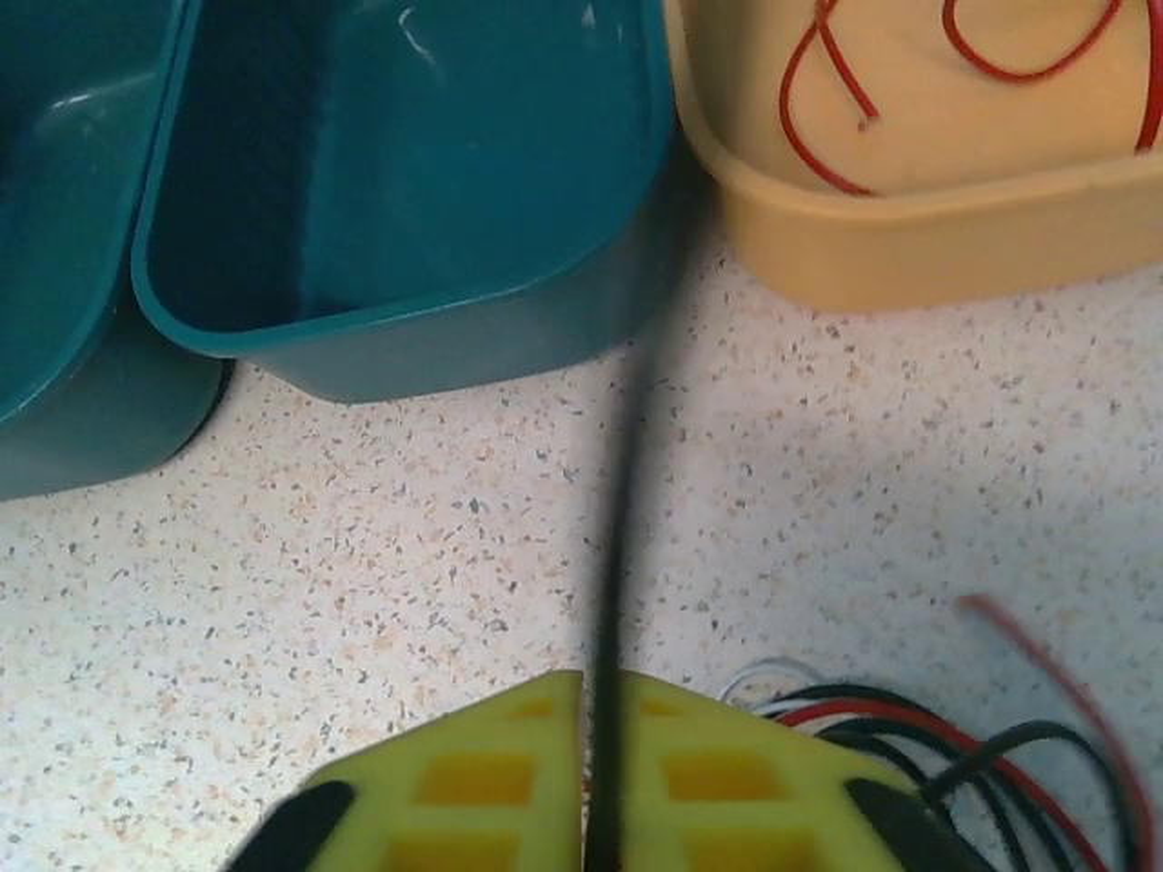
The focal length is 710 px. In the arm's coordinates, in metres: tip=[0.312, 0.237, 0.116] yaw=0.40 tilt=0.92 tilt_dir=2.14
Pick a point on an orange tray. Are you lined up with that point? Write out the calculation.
Orange tray: at (909, 238)
Where the gripper would land if lowered vertically: (683, 741)
Offset right in the image ≈ 0.065 m
Offset up in the image ≈ 0.102 m
Image right, in the arm's axes = (cos(yaw), sin(yaw)) = (cos(0.40), sin(0.40)) = (0.921, 0.389)
Image up, in the arm's axes = (-sin(yaw), cos(yaw)) = (-0.389, 0.921)
Move = offset right · image right + offset up · image up = 0.065 · (0.921, 0.389) + 0.102 · (-0.389, 0.921) = (0.020, 0.119) m
Target = tip + move = (0.312, 0.237) + (0.020, 0.119) = (0.332, 0.356) m
Length of the move = √(0.020² + 0.119²) = 0.121 m
Lined up (within 0.02 m)? 0.121 ≥ 0.02, so no
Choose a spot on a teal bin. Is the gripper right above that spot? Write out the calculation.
Teal bin: at (400, 182)
Where the gripper would land if lowered vertically: (683, 741)
Offset right in the image ≈ -0.097 m
Offset up in the image ≈ 0.206 m
Image right, in the arm's axes = (cos(yaw), sin(yaw)) = (cos(0.40), sin(0.40)) = (0.921, 0.389)
Image up, in the arm's axes = (-sin(yaw), cos(yaw)) = (-0.389, 0.921)
Move = offset right · image right + offset up · image up = -0.097 · (0.921, 0.389) + 0.206 · (-0.389, 0.921) = (-0.169, 0.152) m
Target = tip + move = (0.312, 0.237) + (-0.169, 0.152) = (0.143, 0.389) m
Length of the move = √((-0.169)² + 0.152²) = 0.227 m
Lined up (within 0.02 m)? 0.227 ≥ 0.02, so no
